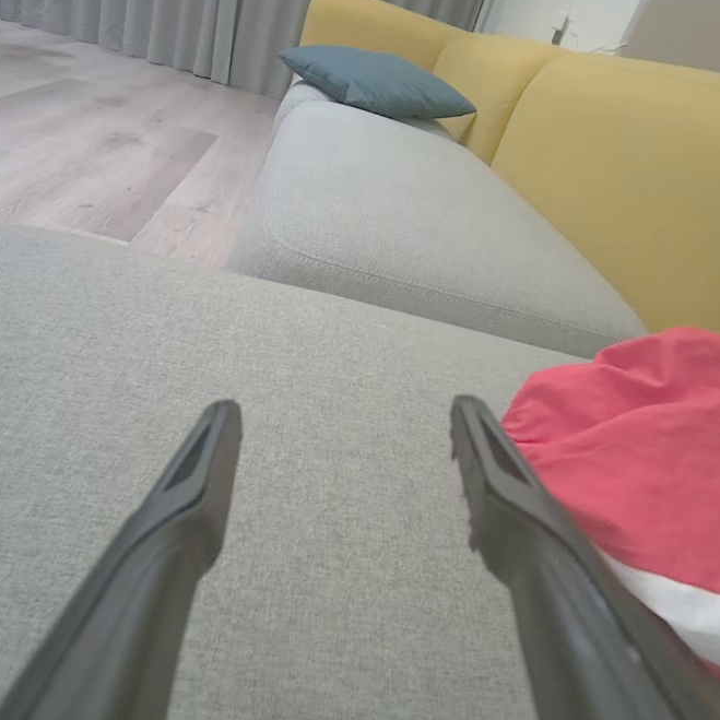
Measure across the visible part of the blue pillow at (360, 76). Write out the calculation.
Actual size ~ 64.0 cm
Edge pixels: (284, 52), (474, 112)
Size in pixels = sqrt((474 - 284)**2 + (112 - 52)**2) = 199 px
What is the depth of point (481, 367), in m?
0.391
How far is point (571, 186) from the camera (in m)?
1.095
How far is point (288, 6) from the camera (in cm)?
317.9
